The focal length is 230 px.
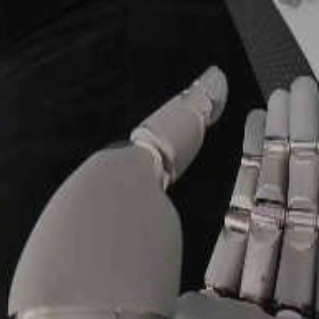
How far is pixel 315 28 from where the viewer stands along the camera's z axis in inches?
6.65

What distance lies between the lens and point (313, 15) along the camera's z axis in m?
0.165

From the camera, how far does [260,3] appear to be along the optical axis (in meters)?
0.299

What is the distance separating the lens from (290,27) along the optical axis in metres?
0.222

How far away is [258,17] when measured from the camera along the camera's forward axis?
322 millimetres

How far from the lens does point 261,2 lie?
11.34 inches

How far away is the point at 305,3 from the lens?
0.173 meters

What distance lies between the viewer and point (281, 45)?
264mm
